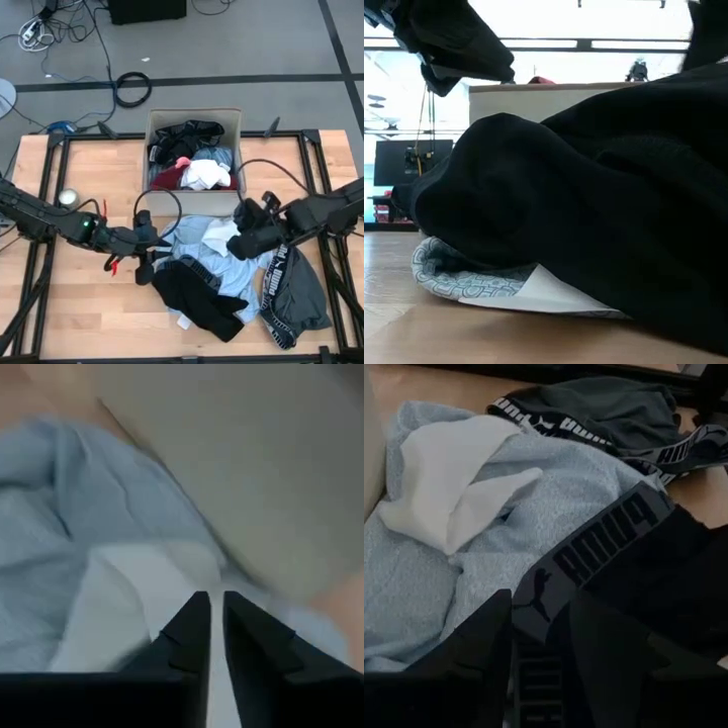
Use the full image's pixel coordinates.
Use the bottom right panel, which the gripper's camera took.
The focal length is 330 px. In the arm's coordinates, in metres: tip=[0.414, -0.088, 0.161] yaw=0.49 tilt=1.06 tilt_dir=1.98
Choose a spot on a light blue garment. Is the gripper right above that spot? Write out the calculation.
Light blue garment: pixel (411, 575)
Where the gripper would land: (501, 712)
Gap right in the picture ≈ -0.075 m
Gap up in the picture ≈ 0.097 m
Picture right, in the arm's axes = (cos(yaw), sin(yaw)) = (cos(0.49), sin(0.49)) = (0.882, 0.471)
Picture up, in the arm's axes = (-sin(yaw), cos(yaw)) = (-0.471, 0.882)
Move = gap right * picture right + gap up * picture up = -0.075 * (0.882, 0.471) + 0.097 * (-0.471, 0.882) = (-0.112, 0.050) m
Goal = tip + move = (0.414, -0.088) + (-0.112, 0.050) = (0.302, -0.038) m
Distance to move = sqrt((-0.112)^2 + 0.050^2) = 0.123 m
Lined up (within 0.02 m)? 0.123 >= 0.02, so no
